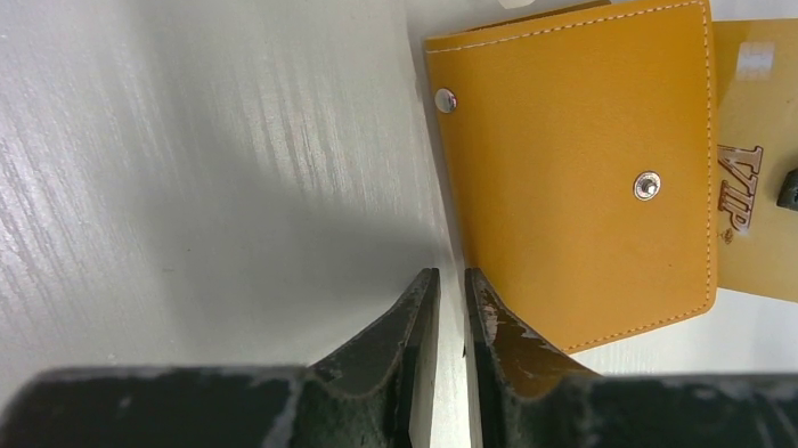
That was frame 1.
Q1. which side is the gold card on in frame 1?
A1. right

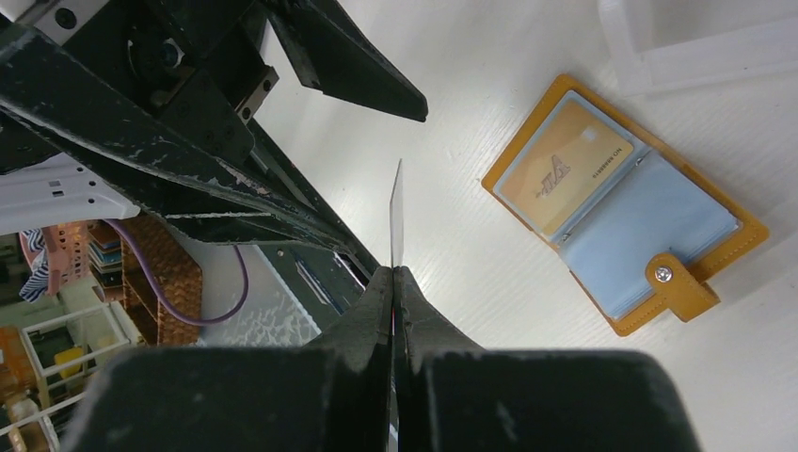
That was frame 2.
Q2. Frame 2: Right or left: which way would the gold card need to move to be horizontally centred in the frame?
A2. left

